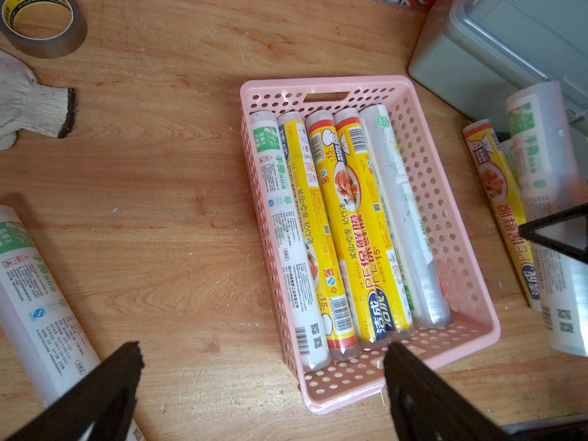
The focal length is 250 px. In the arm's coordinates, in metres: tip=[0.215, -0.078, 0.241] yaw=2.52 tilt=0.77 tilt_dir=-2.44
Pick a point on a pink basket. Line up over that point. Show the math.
Pink basket: at (344, 383)
Going straight down, the gripper lands at: (217, 308)
Error right in the picture ≈ 0.125 m
Error up in the picture ≈ -0.067 m
Picture right, in the arm's axes = (cos(yaw), sin(yaw)) = (cos(2.52), sin(2.52)) = (-0.813, 0.582)
Picture up, in the arm's axes = (-sin(yaw), cos(yaw)) = (-0.582, -0.813)
Move = error right · picture right + error up · picture up = 0.125 · (-0.813, 0.582) + (-0.067) · (-0.582, -0.813) = (-0.063, 0.127) m
New position = tip + move = (0.215, -0.078) + (-0.063, 0.127) = (0.152, 0.049) m
Distance to move = √((-0.063)² + 0.127²) = 0.142 m
Lined up before moving (within 0.02 m)? 0.142 ≥ 0.02, so no
